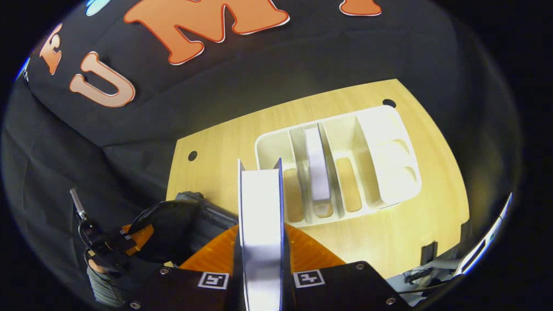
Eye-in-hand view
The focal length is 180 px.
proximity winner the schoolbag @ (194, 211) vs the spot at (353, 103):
the schoolbag @ (194, 211)
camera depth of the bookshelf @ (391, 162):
12.4 inches
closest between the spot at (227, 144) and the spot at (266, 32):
the spot at (266, 32)
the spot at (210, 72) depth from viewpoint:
18.9 inches
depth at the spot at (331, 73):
21.9 inches
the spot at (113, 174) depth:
29.3 inches
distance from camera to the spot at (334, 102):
25.1 inches
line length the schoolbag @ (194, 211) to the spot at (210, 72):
20.2 inches
